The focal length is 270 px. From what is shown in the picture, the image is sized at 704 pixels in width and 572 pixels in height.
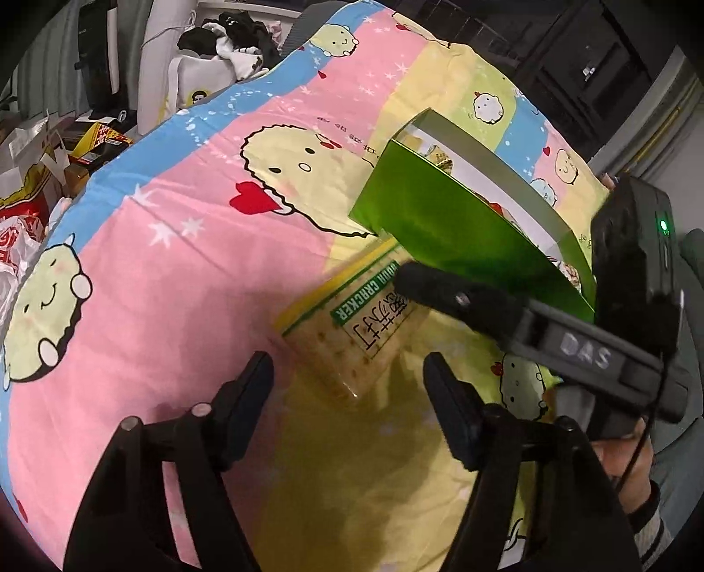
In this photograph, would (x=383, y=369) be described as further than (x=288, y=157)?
No

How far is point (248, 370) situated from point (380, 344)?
66mm

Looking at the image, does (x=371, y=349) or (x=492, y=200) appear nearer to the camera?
(x=371, y=349)

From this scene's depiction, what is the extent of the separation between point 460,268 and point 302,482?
0.172m

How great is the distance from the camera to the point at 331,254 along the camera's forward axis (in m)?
0.169

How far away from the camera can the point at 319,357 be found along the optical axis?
0.378 ft

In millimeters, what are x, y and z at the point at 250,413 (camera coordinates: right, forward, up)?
(-36, 81, -44)

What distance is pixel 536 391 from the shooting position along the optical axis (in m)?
0.185

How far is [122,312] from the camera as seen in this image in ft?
0.277

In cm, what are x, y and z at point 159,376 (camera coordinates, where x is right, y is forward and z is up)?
(-7.9, 8.5, -3.6)

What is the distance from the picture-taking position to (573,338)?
0.065 m

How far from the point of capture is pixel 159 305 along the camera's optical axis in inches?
3.82

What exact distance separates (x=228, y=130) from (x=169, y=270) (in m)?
0.144

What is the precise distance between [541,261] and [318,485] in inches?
7.52

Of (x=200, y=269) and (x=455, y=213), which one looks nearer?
(x=200, y=269)

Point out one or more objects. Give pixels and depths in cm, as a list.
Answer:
- quilt (175,273): 10.7 cm
- cracker pack (352,325): 12.8 cm

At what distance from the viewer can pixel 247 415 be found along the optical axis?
3.10 inches

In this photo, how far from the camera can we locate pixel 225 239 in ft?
0.427
